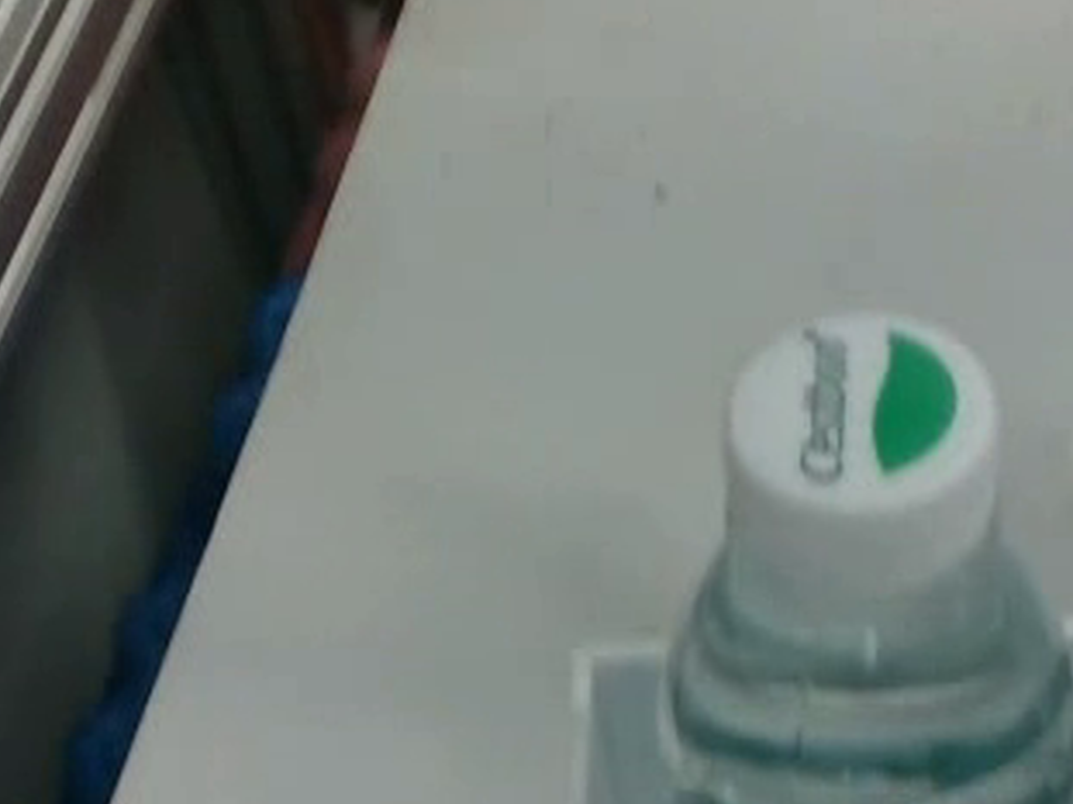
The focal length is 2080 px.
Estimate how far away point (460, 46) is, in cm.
59.9
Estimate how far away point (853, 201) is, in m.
0.536
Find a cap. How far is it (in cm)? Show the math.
Pixel: (860, 419)
Opposite edges: (862, 315), (862, 598)
Apparent span = 598 - 315 = 283 px
Real span ≈ 3.8 cm
Depth = focal length * real span / apparent span = 2080 * 3.8 / 283 = 27.9 cm
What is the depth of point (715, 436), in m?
0.497
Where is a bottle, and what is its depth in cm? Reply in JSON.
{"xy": [871, 681], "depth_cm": 27.9}
